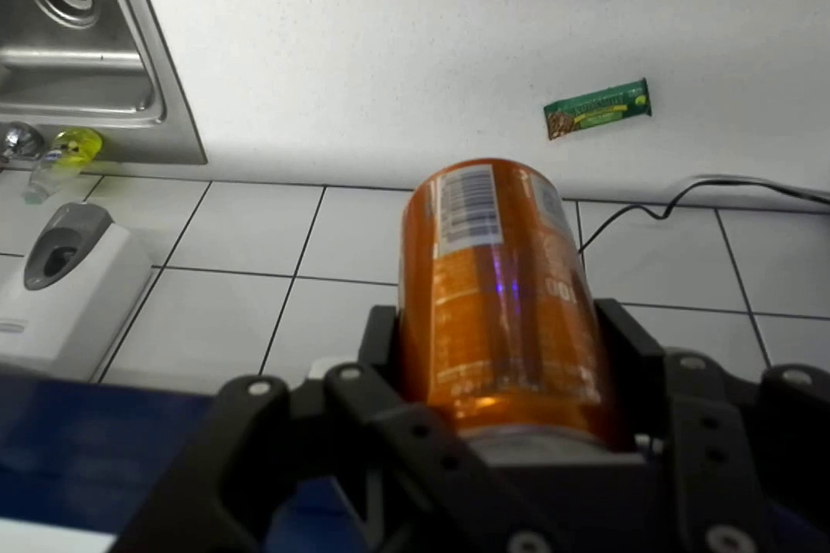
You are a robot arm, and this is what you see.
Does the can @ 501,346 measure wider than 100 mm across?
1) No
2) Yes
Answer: 1
